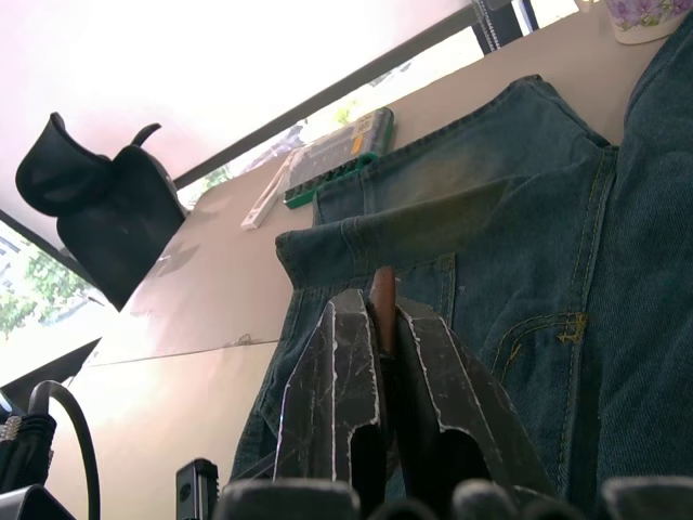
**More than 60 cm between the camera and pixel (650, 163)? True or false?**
False.

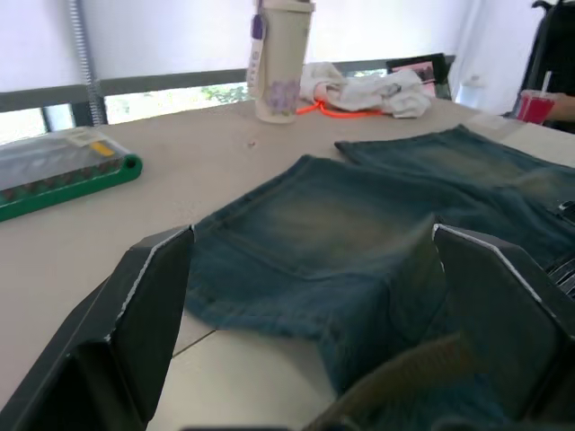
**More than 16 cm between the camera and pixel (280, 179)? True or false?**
True.

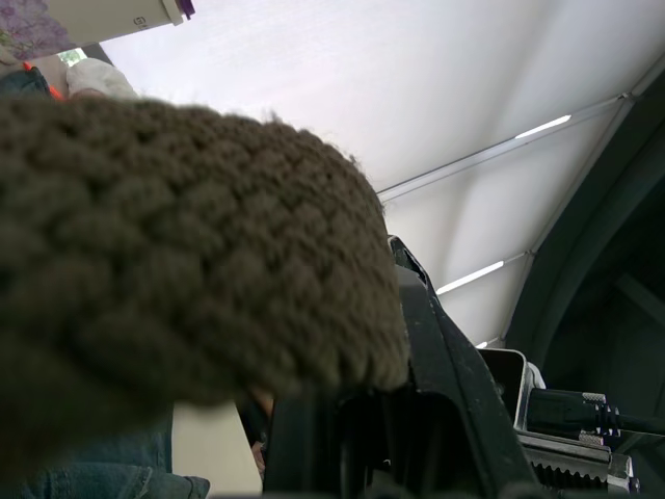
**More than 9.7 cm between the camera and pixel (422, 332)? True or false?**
False.

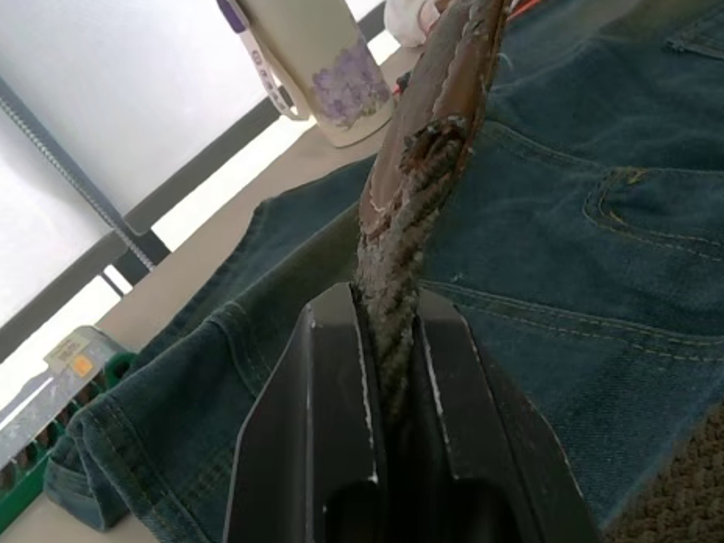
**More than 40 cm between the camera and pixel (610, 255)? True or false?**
False.

